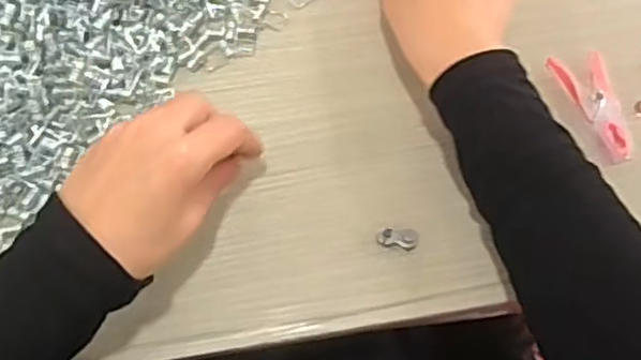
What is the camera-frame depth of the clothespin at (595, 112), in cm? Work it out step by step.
Edges: (551, 56), (624, 161)
Physical size across the line of sight ≈ 8.2 cm
Size in the image = √((624 - 551)² + (161 - 56)²) = 128 px
Focal length ≈ 690 px
Distance from the camera = focal length · physical size / size in the image = 690 · 8.2 / 128 = 44.2 cm
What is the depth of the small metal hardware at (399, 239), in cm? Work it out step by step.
Edges: (376, 234), (417, 241)
Physical size across the line of sight ≈ 2.5 cm
Size in the image = √((417 - 376)² + (241 - 234)²) = 42 px
Distance from the camera = focal length · physical size / size in the image = 690 · 2.5 / 42 = 41.1 cm
